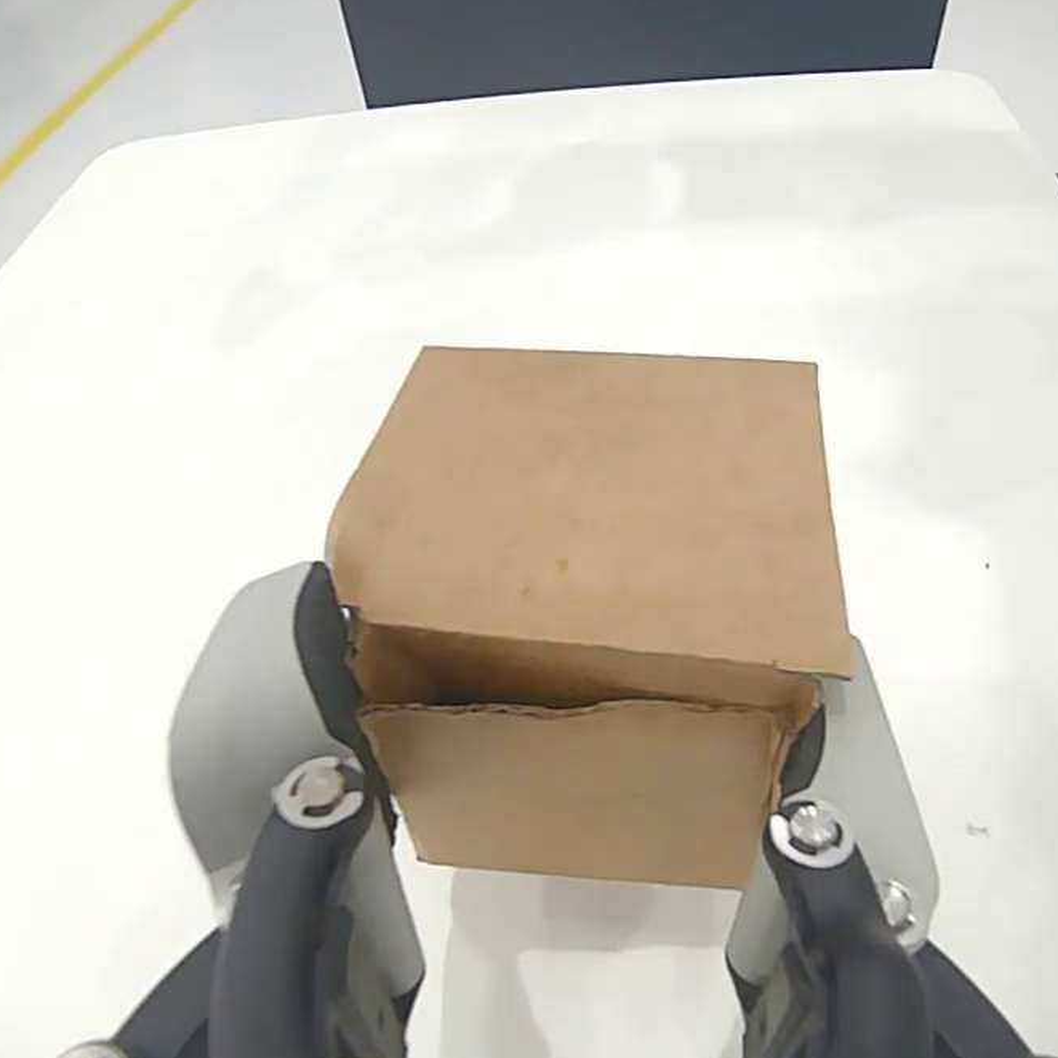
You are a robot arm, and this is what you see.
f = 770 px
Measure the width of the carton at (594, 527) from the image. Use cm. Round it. 7 centimetres
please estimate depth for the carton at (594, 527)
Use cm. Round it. Maybe 12 centimetres.
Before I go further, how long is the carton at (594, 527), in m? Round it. 0.10 metres end to end.
